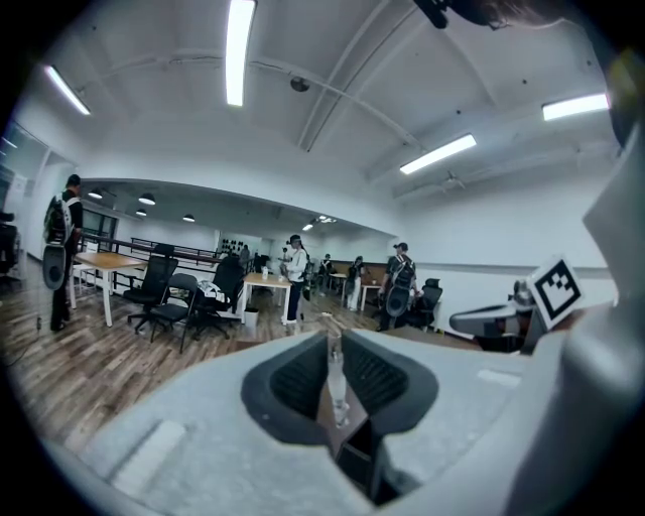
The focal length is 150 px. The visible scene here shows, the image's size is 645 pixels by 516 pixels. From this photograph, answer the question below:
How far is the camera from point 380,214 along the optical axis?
353.3 centimetres

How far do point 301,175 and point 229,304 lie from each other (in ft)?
8.38

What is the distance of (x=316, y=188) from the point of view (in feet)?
9.32

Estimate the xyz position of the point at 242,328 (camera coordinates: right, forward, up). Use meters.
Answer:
(-1.335, 2.058, -1.130)

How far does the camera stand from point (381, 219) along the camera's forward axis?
3.54 meters

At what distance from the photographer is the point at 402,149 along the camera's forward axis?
2326mm

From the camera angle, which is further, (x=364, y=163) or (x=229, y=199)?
(x=229, y=199)

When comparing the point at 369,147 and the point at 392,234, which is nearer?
the point at 369,147

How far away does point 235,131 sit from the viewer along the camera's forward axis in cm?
210.4

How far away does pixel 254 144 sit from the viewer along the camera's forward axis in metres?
2.29

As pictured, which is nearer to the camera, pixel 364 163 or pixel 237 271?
pixel 237 271

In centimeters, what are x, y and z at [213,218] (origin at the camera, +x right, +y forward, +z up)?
(-386.1, 433.1, 125.9)

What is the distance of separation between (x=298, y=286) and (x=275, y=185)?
1860mm

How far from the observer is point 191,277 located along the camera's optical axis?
1.50 m

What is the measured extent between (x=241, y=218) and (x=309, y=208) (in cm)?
335.4

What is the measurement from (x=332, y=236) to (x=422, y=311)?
4350 mm

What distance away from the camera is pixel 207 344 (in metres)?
1.39
